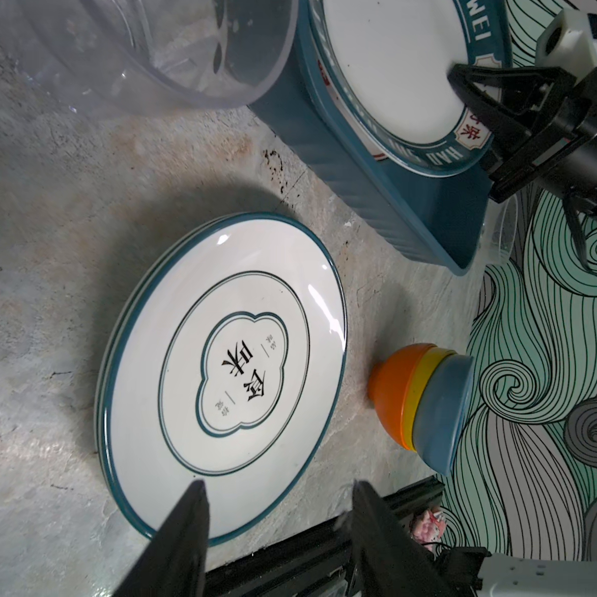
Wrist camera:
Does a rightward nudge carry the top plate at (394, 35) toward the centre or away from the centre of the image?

away from the centre

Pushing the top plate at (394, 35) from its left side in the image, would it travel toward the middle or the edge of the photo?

the edge

